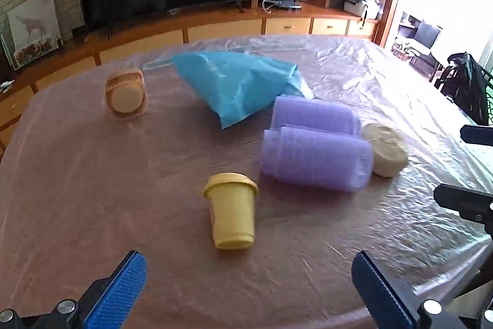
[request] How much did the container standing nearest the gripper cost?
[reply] The photo doesn't show its price, so I can't tell.
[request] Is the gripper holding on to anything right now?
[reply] No, the gripper's jaws are open and not holding anything.
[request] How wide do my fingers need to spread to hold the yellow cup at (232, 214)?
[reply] ~2.6 cm.
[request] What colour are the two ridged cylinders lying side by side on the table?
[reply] Light purple
